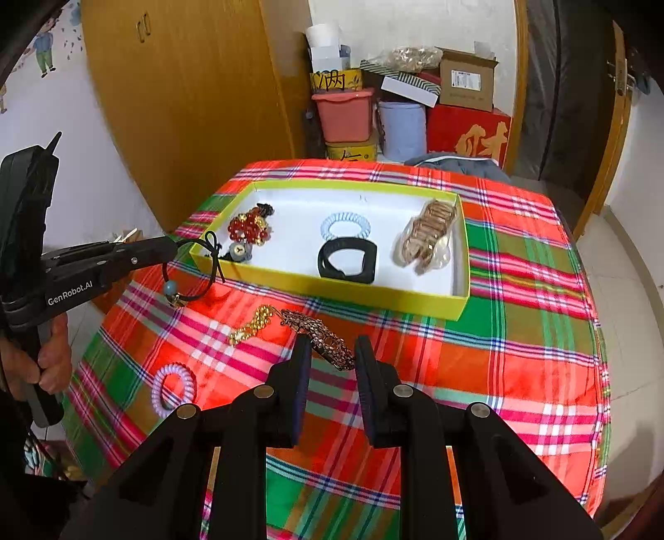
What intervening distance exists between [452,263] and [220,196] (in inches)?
14.69

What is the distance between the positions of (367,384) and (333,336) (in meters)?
0.053

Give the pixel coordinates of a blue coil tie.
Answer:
(345, 224)

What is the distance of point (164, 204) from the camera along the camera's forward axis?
957 mm

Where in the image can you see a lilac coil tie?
(173,391)

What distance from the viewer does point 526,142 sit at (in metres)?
1.078

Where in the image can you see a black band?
(347,261)

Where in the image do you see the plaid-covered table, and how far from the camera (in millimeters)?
(519, 353), 164 millimeters

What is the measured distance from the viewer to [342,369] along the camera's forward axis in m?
0.122

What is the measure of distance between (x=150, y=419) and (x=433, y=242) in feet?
0.969

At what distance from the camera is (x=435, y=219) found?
210 mm

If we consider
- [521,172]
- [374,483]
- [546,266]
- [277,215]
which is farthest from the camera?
[521,172]

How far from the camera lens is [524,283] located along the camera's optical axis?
206mm

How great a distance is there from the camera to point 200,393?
0.598 feet

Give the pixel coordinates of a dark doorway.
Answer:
(569, 92)

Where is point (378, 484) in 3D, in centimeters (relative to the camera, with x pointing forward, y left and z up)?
(12.6, -3.2, -13.6)

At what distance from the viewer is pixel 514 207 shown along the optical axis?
0.928 ft

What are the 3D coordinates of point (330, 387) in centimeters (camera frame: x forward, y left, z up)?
(17.7, 0.0, -8.0)

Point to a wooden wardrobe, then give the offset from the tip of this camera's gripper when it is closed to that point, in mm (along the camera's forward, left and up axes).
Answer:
(187, 104), offset (454, 463, 599)

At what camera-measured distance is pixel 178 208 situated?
3.168ft

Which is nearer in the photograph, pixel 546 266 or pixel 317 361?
pixel 317 361

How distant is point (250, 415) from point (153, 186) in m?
1.199

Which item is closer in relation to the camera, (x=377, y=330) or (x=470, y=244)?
(x=377, y=330)
